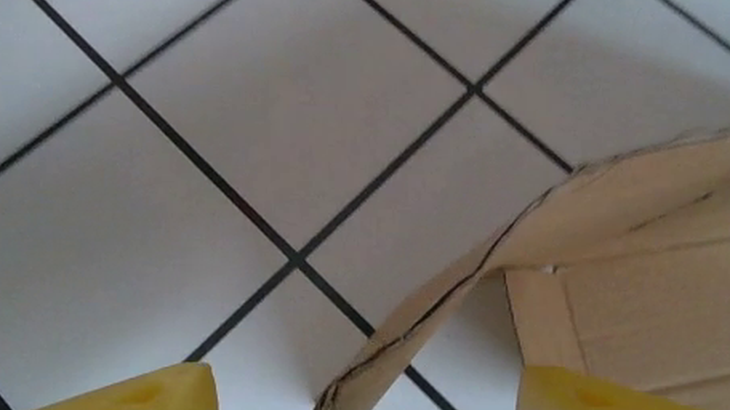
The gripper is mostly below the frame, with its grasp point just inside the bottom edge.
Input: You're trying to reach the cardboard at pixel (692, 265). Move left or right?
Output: right
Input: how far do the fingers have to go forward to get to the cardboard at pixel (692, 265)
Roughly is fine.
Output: 13 cm
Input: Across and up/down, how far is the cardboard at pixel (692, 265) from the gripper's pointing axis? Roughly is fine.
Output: right 12 cm; down 7 cm
